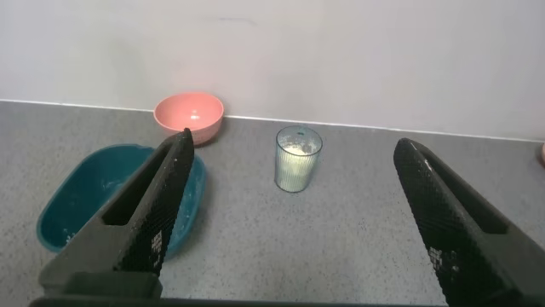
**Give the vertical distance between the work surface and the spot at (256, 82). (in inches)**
4.1

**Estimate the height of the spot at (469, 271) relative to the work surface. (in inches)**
13.9

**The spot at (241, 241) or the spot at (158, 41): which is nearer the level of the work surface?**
spot at (241, 241)

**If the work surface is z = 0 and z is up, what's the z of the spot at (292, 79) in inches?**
4.6

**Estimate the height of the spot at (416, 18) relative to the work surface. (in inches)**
10.7

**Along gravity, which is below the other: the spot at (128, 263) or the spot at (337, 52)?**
spot at (337, 52)

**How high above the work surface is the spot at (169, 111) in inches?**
2.1

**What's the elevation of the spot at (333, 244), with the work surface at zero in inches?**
0.0

